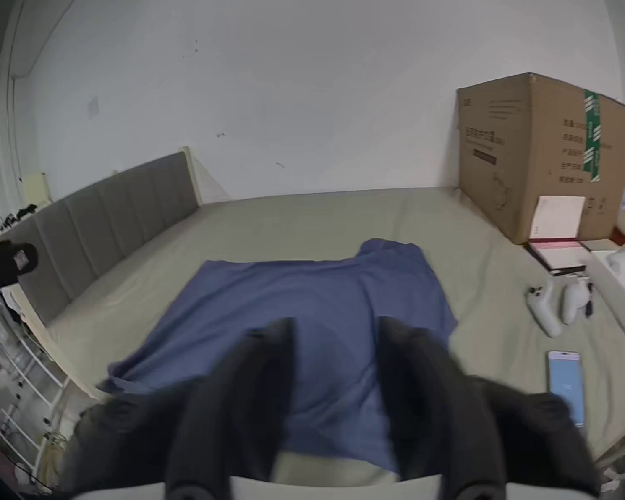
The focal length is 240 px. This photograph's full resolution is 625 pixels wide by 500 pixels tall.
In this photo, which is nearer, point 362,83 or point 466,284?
point 466,284

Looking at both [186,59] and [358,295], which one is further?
[186,59]

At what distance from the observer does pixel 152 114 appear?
3.885 feet

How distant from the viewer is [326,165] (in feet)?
3.789

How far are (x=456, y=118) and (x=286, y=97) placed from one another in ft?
2.794

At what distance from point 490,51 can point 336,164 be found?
1.010 meters

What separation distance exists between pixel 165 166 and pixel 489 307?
57.57 inches

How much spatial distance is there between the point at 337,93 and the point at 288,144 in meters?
0.362

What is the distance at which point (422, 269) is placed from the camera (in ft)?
1.737

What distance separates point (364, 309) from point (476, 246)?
393 millimetres

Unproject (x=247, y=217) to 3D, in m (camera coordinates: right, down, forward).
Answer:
(-0.291, -0.140, 1.037)

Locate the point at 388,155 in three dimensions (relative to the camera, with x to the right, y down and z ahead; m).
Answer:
(0.372, -0.459, 1.059)

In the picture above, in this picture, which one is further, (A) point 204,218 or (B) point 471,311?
(A) point 204,218

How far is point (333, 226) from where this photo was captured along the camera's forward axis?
828mm

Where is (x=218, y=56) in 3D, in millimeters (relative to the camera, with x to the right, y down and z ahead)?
(-548, -1029, 942)

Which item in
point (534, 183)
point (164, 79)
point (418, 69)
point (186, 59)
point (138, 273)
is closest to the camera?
point (534, 183)

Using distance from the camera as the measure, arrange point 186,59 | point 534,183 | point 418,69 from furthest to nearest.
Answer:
1. point 186,59
2. point 418,69
3. point 534,183

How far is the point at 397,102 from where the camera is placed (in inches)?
36.05

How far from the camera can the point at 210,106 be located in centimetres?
110.8

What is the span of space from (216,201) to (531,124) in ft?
5.130

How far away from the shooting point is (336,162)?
113.6 cm

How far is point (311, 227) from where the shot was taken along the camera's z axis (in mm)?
842

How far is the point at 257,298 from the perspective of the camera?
0.542 metres
